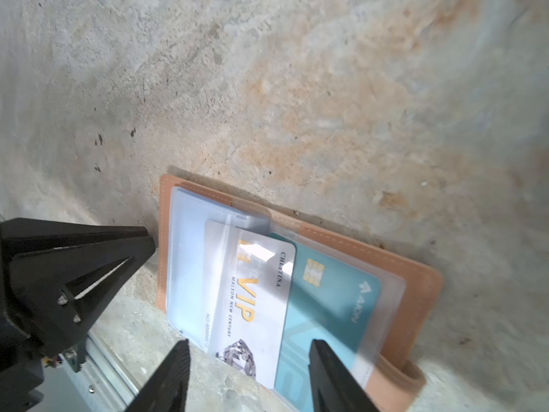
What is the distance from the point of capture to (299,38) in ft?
0.372

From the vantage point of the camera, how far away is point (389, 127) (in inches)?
4.06

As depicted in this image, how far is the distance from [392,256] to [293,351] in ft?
0.226

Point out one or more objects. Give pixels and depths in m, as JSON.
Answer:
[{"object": "teal credit card", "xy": [330, 296], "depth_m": 0.112}]

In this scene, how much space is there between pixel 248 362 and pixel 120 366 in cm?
19.9

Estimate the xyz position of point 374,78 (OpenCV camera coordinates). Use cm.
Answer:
(4.1, -4.9, 10.3)

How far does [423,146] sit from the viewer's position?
9.9 centimetres

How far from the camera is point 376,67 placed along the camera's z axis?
10.3 centimetres

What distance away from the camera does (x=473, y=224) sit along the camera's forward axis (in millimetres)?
96

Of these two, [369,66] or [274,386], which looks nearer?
[369,66]

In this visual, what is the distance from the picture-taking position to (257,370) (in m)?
0.138

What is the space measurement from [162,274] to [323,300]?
0.133 m

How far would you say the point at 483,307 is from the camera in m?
0.098

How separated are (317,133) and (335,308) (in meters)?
0.078

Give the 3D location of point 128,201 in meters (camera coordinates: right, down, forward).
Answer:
(-0.128, -0.003, 0.190)

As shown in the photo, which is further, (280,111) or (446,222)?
(280,111)

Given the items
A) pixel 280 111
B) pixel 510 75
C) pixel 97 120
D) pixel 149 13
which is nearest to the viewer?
pixel 510 75

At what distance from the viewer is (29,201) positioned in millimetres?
291
